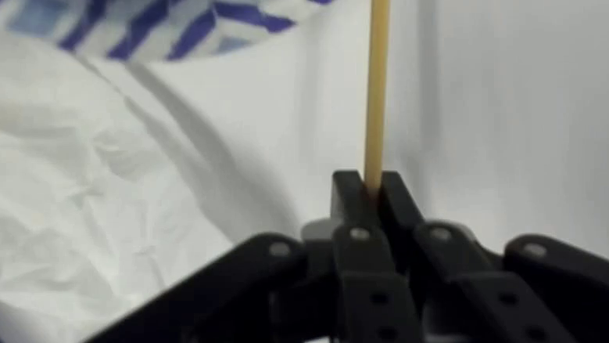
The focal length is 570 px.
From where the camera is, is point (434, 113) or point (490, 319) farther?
point (434, 113)

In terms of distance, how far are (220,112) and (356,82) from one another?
4.8 centimetres

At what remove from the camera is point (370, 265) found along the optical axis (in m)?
0.118

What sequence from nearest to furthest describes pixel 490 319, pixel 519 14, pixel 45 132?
pixel 490 319 → pixel 519 14 → pixel 45 132

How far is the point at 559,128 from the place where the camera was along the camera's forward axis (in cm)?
18.5

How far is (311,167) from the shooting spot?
200mm

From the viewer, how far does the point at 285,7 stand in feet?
0.549

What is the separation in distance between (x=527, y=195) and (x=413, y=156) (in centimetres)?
3.9

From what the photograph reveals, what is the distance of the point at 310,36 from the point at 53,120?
0.095m

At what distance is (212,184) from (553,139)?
0.114 meters

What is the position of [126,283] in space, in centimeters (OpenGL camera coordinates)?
(-6.4, -4.0, -20.2)

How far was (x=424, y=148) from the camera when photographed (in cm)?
19.3

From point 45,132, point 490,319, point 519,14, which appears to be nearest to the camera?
point 490,319

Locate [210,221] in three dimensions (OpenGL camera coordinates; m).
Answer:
(-0.033, -0.017, -0.199)

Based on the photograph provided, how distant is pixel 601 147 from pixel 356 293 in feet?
0.401

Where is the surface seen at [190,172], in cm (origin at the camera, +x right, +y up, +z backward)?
(-4.0, 0.0, -20.0)

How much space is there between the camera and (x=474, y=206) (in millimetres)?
199

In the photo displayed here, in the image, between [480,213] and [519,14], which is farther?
[480,213]

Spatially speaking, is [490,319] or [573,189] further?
[573,189]

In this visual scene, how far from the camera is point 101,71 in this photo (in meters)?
0.192

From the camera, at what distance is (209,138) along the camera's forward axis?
0.200m

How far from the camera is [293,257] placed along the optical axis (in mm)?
119

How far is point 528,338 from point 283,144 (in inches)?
4.70
